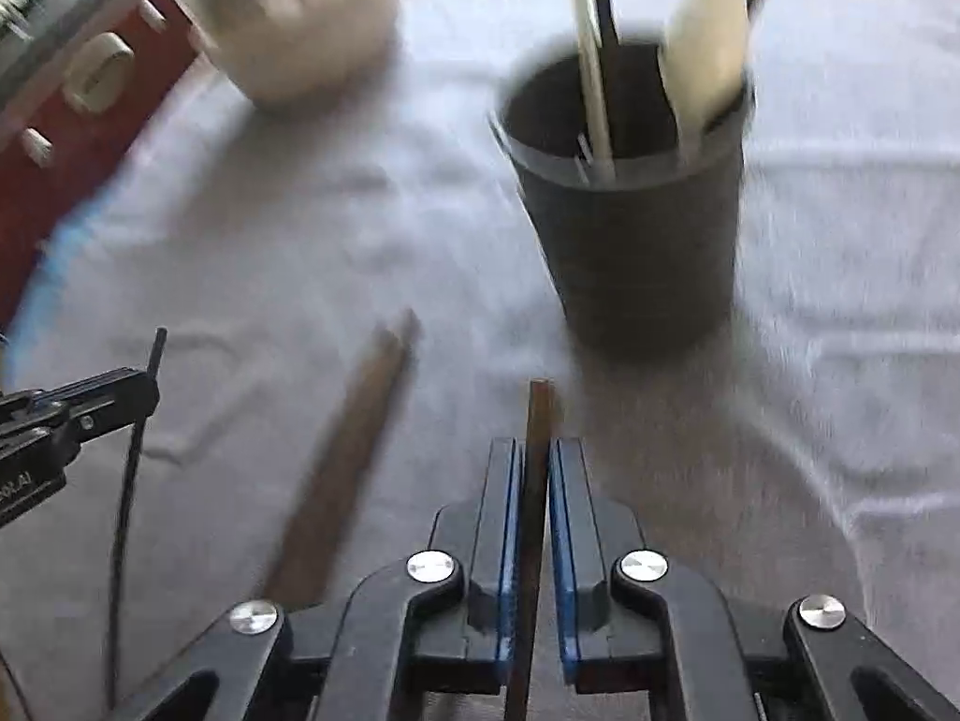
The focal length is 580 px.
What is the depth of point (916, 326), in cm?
19.3
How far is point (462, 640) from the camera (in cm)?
6.6
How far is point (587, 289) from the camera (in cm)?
19.0
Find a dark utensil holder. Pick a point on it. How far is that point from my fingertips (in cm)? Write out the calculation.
Where the fingertips would meet: pixel (533, 461), depth ≈ 12.9 cm
Dark utensil holder: pixel (640, 245), depth ≈ 16.7 cm
Forward = object depth - fingertip depth = 16.7 - 12.9 = 3.8 cm
Right of the fingertips ≈ 3.2 cm
Down from the fingertips ≈ -5.3 cm
Straight-line distance = √(forward² + right² + down²) = √(3.8² + 3.2² + (-5.3)²) = 7.3 cm
